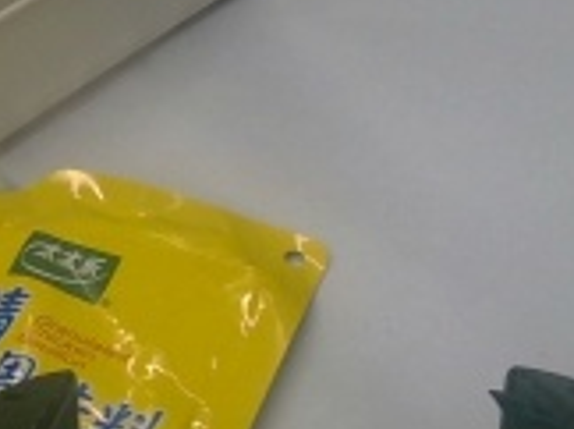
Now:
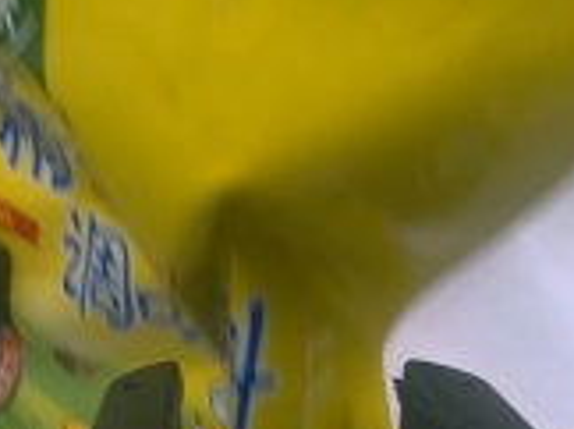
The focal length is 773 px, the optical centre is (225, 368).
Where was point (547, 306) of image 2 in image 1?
[285, 61]
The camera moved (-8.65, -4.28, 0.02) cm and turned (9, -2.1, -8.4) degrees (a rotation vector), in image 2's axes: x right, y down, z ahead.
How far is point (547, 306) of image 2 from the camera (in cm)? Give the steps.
Match in image 1: (285, 61)
Lens distortion: small
Without the rotation = (285, 61) rotated by (-9, 2.1, 8.4) degrees = (344, 206)
Parallax in x = 344 − 547 = -203 px
Pixels from centre = 344 − 225 = 119 px
Depth = (focal length × move right − pixels from centre × move ahead) ÷ parallax = (773 × (-8.65) − 119 × 0.02) ÷ (-203) = (-6686.45 − 2.38) ÷ (-203) = -6688.83 ÷ (-203) = 32.9 cm
